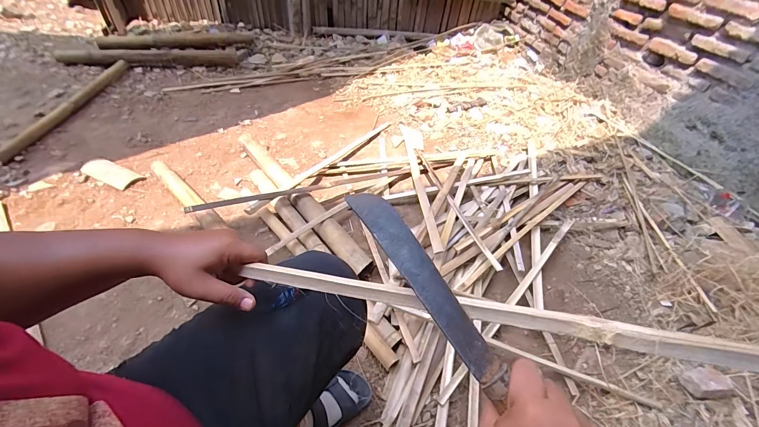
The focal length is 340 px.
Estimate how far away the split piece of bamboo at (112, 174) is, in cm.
117.0
